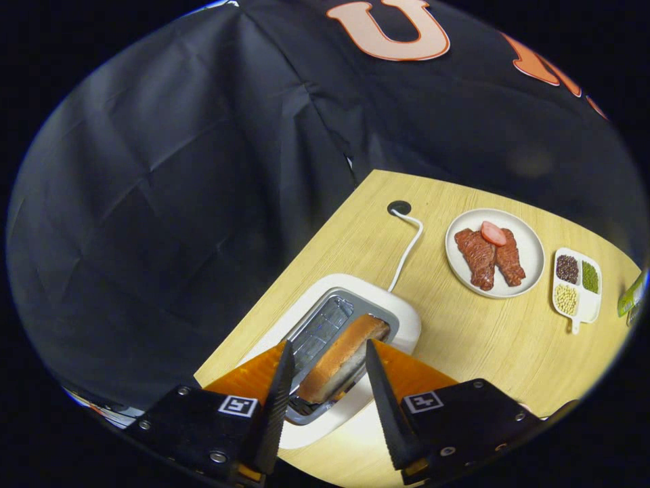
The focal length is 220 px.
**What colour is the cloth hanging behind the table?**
Black or very dark navy

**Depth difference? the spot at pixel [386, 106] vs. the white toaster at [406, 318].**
~40.5 centimeters.

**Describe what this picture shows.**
A gripper with two jaws reaches toward a slice of bread in a toaster on a wooden table, with a plate of meat-like food and a small divided dish nearby.

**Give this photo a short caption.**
Robot gripper over a toaster

